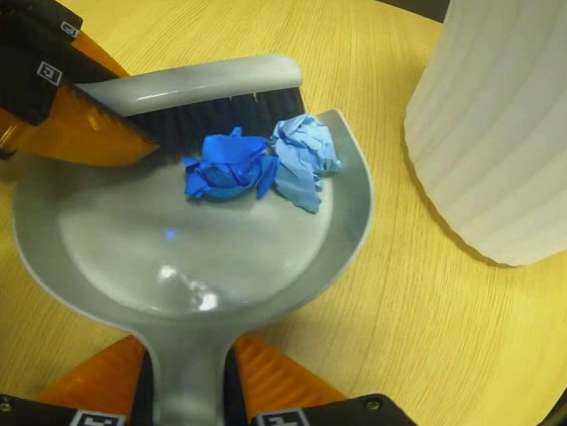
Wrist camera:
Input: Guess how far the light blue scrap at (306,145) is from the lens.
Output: around 7.4 inches
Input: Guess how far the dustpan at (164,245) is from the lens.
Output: around 6.7 inches
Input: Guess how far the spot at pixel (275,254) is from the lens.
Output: around 7.0 inches
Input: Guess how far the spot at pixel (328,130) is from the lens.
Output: around 7.8 inches
